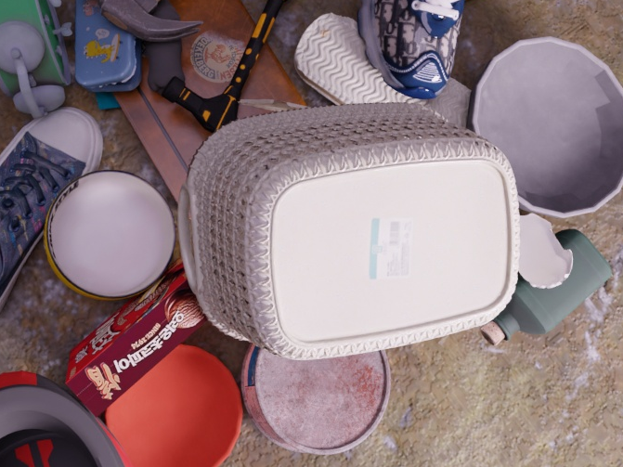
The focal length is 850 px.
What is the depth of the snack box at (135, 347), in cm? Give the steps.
Opposite edges: (71, 391), (190, 287)
Real size ~ 13.6 cm
Size in pixels = sqrt((190 - 71)**2 + (391 - 287)**2) = 158 px
Depth = focal length * real size / size in pixels = 850 * 13.6 / 158 = 73.2 cm
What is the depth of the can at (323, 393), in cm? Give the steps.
Opposite edges: (241, 394), (389, 394)
Real size ~ 13.5 cm
Size in pixels = 389 - 241 = 148 px
Depth = focal length * real size / size in pixels = 850 * 13.5 / 148 = 77.5 cm
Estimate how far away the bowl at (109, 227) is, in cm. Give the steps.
Opposite edges: (44, 235), (175, 235)
Real size ~ 12.1 cm
Size in pixels = 175 - 44 = 131 px
Depth = focal length * real size / size in pixels = 850 * 12.1 / 131 = 78.5 cm
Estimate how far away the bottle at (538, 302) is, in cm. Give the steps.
Opposite edges: (587, 237), (493, 344)
Real size ~ 13.7 cm
Size in pixels = sqrt((587 - 493)**2 + (344 - 237)**2) = 142 px
Depth = focal length * real size / size in pixels = 850 * 13.7 / 142 = 82.0 cm
